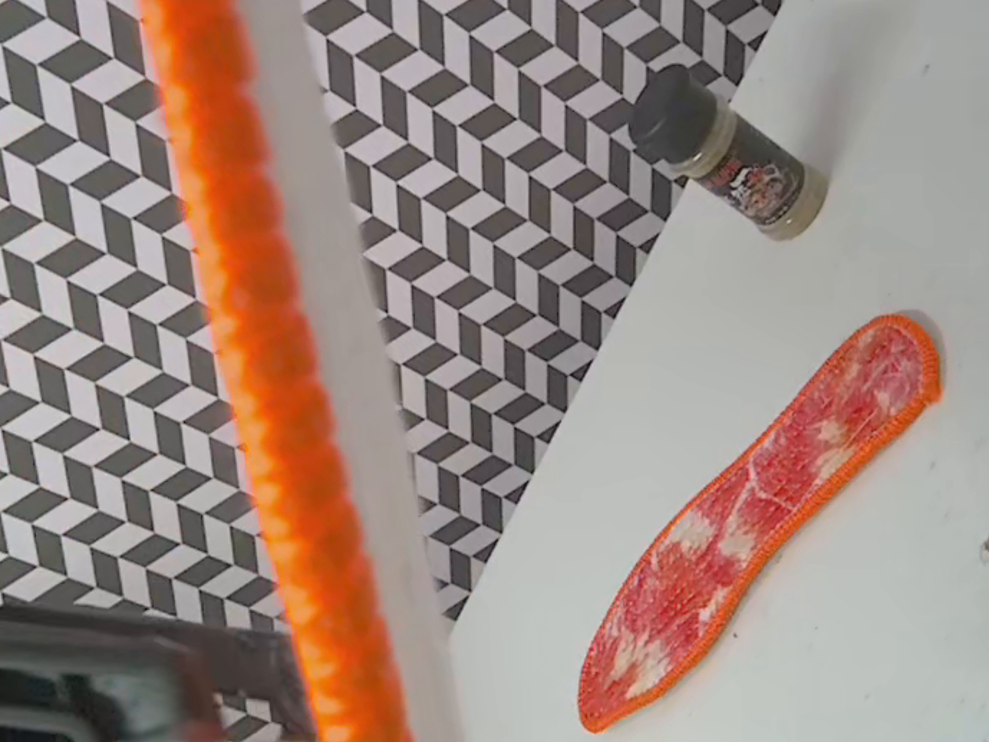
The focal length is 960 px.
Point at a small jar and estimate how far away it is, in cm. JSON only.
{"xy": [694, 134], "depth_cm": 45.2}
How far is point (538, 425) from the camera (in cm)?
68.4
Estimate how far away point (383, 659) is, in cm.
7.0
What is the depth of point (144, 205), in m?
0.56
